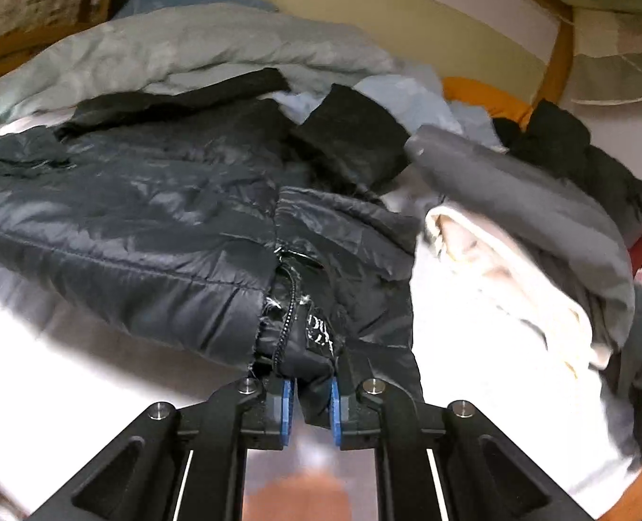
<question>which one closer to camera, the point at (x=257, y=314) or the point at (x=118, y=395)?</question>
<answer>Of the point at (x=257, y=314) and the point at (x=118, y=395), the lower depth value goes to the point at (x=257, y=314).</answer>
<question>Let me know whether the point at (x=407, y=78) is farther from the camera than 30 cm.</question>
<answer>yes</answer>
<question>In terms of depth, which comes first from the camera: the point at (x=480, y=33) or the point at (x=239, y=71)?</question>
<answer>Between the point at (x=480, y=33) and the point at (x=239, y=71), the one more in the foreground is the point at (x=239, y=71).</answer>
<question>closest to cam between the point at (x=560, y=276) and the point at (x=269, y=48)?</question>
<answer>Comparing the point at (x=560, y=276) with the point at (x=269, y=48), the nearer to the camera is the point at (x=560, y=276).</answer>
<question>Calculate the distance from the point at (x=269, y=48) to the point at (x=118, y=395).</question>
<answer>The distance of the point at (x=269, y=48) from the point at (x=118, y=395) is about 76.9 cm.</answer>
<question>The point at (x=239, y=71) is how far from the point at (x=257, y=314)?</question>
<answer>Taking depth into account, the point at (x=257, y=314) and the point at (x=239, y=71) are 70.5 cm apart.</answer>
